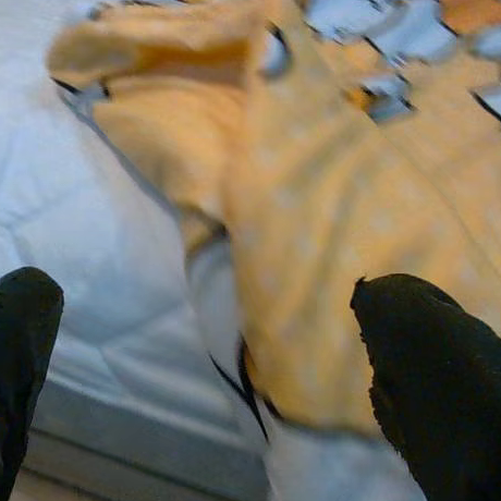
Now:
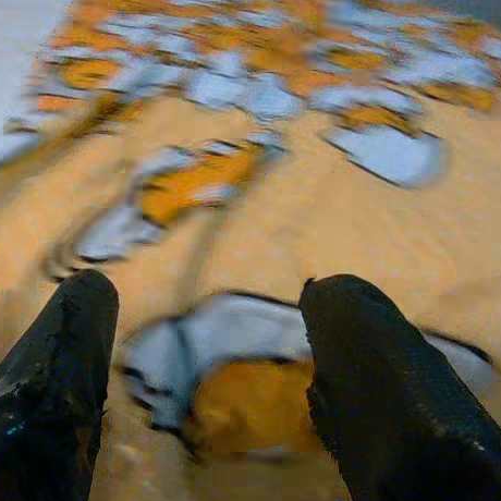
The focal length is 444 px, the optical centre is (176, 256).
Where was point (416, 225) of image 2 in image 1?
out of view
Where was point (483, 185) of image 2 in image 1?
out of view
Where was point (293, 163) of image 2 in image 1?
[412, 125]
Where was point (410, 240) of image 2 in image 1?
out of view
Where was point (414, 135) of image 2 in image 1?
out of view
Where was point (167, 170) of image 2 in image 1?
hidden
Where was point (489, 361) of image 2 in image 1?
out of view
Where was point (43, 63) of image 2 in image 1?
out of view
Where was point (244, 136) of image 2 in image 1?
[356, 79]
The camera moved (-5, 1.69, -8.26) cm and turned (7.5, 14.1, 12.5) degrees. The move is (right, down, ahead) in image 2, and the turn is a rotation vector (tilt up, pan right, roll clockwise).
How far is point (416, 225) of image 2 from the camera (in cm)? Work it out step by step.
Match in image 1: out of view, so can't triangulate
Depth ≈ 38.9 cm
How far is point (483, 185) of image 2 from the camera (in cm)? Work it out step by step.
Match in image 1: out of view, so can't triangulate
Depth ≈ 43.4 cm
